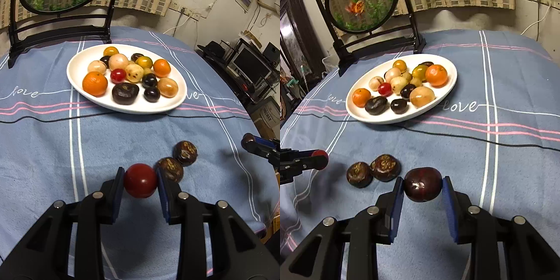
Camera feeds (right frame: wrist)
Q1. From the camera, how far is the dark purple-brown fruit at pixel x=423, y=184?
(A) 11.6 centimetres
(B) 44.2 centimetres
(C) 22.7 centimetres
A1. A

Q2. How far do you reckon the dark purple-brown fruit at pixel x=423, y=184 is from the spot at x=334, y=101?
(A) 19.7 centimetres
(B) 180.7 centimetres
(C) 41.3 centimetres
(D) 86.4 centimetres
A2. C

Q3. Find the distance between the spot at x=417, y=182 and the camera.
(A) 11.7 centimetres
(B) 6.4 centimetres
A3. A

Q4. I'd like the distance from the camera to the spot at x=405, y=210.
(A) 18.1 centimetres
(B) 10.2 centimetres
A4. A

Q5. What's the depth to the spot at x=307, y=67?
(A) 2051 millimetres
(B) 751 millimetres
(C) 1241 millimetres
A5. C

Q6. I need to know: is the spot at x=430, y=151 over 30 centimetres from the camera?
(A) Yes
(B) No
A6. B

